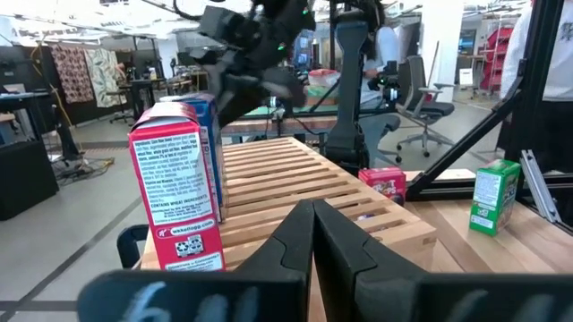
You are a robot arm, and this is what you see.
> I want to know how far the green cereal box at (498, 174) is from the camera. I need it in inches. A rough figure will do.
19 in from the camera.
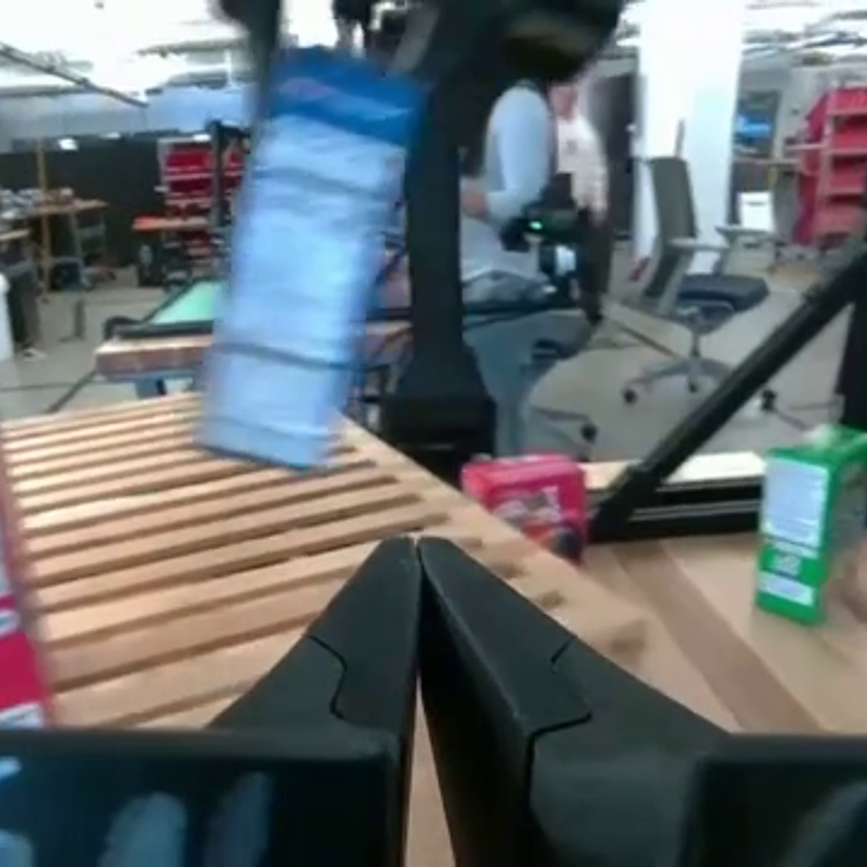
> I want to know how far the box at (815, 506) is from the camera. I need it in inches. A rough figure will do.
20 in from the camera.
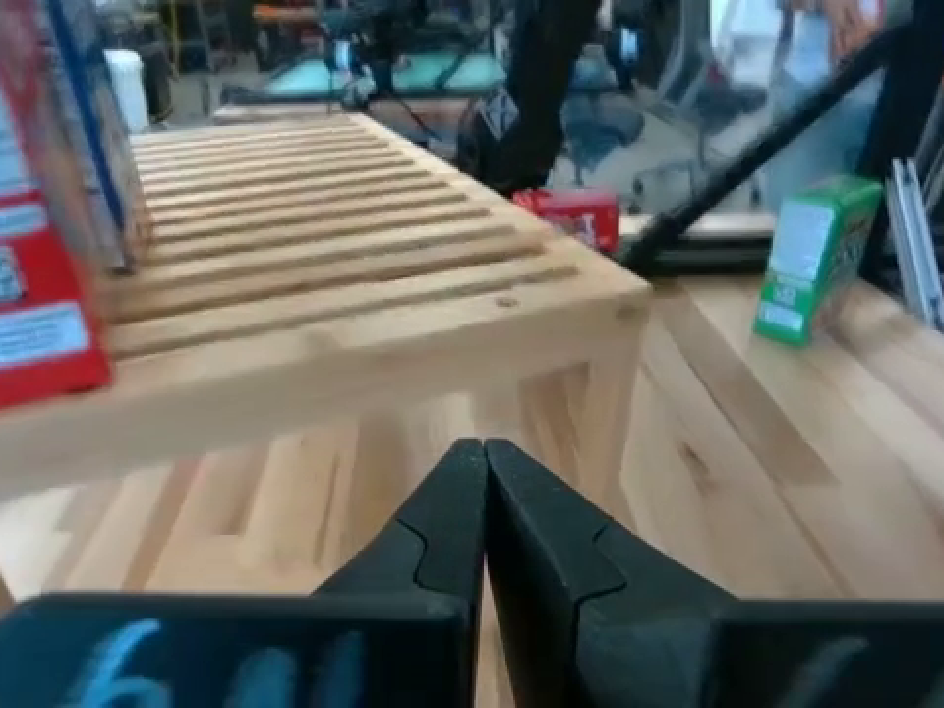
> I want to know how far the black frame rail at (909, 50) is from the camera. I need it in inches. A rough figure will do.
21 in from the camera.
